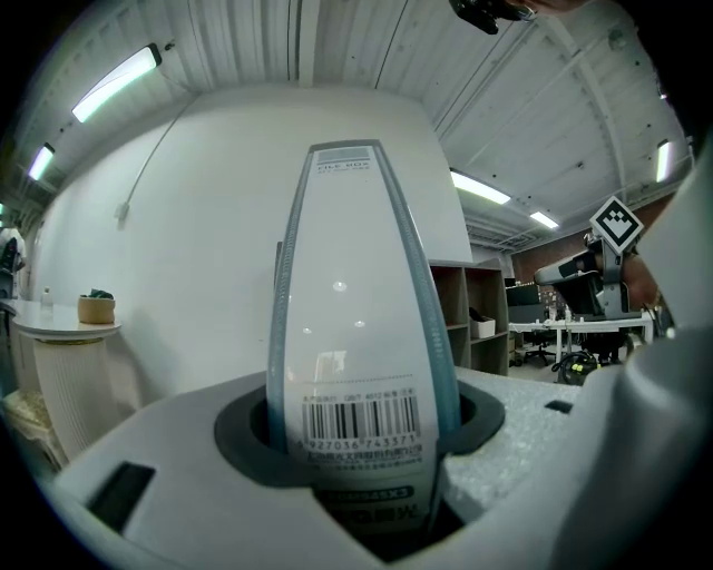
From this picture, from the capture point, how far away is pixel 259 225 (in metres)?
0.556

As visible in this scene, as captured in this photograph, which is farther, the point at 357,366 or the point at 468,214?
the point at 468,214

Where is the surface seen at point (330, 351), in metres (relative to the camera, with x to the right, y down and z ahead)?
(-0.013, 0.031, 0.071)

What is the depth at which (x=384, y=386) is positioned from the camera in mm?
63

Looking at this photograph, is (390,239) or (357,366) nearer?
(357,366)

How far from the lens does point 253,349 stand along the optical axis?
489mm

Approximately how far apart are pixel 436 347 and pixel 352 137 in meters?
1.037

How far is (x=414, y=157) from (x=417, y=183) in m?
0.205

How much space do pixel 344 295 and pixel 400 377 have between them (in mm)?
46

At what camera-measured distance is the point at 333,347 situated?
7.2 centimetres

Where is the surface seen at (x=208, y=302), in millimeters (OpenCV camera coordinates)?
(-533, 69, 477)

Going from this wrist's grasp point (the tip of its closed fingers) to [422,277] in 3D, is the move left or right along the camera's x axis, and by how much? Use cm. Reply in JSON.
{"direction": "right", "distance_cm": 2.5}

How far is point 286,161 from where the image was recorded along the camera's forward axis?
0.622 meters

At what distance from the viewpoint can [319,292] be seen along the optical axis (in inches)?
3.30

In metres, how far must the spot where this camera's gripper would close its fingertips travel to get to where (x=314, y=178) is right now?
0.140

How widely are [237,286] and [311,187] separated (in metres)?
0.561

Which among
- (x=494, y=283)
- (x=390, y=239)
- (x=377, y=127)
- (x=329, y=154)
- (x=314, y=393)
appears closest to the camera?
(x=314, y=393)

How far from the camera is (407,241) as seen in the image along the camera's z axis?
94mm

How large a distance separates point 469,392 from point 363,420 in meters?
0.052

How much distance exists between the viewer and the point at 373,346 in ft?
0.234

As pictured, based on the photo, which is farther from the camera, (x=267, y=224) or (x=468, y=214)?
(x=468, y=214)

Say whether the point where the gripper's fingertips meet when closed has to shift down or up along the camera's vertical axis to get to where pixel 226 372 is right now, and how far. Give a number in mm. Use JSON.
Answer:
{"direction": "down", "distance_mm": 259}

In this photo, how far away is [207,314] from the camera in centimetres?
47.0

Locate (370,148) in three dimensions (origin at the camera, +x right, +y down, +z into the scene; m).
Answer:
(0.010, -0.120, 0.126)

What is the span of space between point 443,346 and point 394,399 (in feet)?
0.104

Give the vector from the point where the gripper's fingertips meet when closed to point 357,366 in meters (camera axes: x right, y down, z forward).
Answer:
(-0.009, -0.017, -0.042)

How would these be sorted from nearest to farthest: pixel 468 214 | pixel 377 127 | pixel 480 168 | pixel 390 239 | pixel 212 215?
pixel 390 239
pixel 212 215
pixel 377 127
pixel 480 168
pixel 468 214
